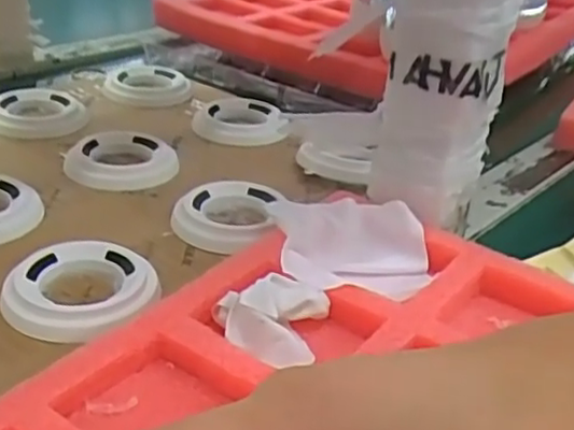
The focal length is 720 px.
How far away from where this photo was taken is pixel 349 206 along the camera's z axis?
381mm

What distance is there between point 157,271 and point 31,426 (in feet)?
0.444

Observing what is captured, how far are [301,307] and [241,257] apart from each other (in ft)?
0.149

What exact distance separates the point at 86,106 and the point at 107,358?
0.327 meters

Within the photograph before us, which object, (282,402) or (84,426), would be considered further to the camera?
(84,426)

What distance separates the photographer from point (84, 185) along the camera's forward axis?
439 mm

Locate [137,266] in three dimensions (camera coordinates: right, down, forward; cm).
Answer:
(-7.3, 2.5, 35.2)

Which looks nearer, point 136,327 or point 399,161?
point 136,327

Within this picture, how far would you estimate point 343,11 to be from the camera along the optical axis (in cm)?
79.2

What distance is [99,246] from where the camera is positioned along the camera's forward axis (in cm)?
36.1

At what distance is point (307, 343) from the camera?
12.10 inches

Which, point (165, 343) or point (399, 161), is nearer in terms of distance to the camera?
point (165, 343)

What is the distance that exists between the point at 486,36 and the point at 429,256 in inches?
4.27

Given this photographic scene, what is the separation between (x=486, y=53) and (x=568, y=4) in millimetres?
602

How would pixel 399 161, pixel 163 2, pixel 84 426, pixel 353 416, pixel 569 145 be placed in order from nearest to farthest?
pixel 353 416 < pixel 84 426 < pixel 399 161 < pixel 569 145 < pixel 163 2

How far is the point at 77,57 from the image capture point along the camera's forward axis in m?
0.707

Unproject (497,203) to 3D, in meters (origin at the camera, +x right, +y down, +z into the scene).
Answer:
(0.139, -0.007, 0.481)

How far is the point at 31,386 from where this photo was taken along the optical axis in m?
0.252

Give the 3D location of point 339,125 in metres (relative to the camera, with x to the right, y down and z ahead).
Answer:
(0.029, -0.049, 0.399)

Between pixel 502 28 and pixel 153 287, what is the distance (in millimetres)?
205

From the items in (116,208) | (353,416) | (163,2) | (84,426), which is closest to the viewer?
(353,416)

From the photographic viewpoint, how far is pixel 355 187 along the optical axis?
464 mm

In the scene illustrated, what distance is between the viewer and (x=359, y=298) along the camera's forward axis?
1.044ft
